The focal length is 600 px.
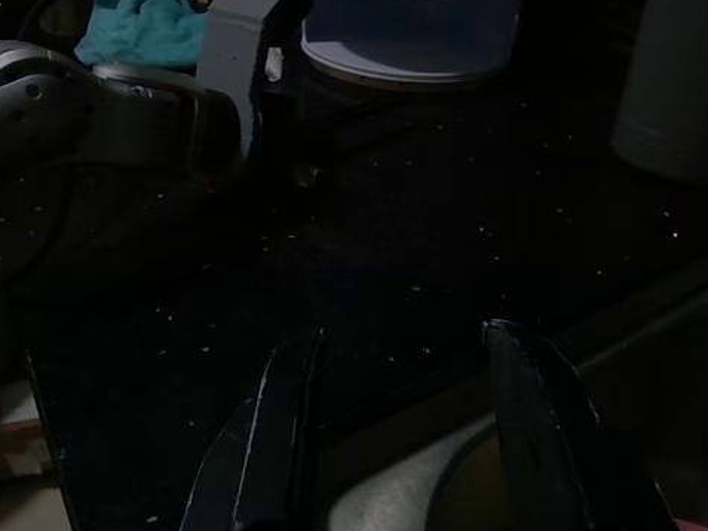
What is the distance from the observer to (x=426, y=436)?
0.252 metres

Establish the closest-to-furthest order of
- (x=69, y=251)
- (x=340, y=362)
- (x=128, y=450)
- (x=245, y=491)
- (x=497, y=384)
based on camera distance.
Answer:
(x=245, y=491), (x=497, y=384), (x=128, y=450), (x=340, y=362), (x=69, y=251)

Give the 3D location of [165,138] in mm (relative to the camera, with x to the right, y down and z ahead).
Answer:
(-95, -65, 301)

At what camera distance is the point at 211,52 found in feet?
1.100

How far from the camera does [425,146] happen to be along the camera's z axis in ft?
1.484

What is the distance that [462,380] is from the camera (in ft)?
0.867

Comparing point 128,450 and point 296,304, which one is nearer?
point 128,450

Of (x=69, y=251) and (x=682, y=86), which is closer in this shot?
(x=69, y=251)

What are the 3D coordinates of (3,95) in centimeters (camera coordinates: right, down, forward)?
(-14.6, -7.1, 24.8)

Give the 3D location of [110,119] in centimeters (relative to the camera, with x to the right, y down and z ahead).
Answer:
(-11.4, -6.9, 27.9)

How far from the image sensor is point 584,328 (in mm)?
303

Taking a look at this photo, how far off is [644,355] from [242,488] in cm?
30.9

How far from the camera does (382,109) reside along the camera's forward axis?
0.510m

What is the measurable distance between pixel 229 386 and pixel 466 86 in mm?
405

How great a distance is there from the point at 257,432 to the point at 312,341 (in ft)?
0.079

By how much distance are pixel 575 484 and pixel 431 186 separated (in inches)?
13.47

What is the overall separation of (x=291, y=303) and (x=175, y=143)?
10.2 cm

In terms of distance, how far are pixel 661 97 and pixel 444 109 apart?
0.175 meters

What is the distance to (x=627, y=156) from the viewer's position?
0.435 meters

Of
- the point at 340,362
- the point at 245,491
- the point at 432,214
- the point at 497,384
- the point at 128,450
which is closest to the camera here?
the point at 245,491

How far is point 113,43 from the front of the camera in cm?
59.0

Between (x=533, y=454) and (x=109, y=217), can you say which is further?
(x=109, y=217)

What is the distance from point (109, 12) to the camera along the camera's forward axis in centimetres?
61.7
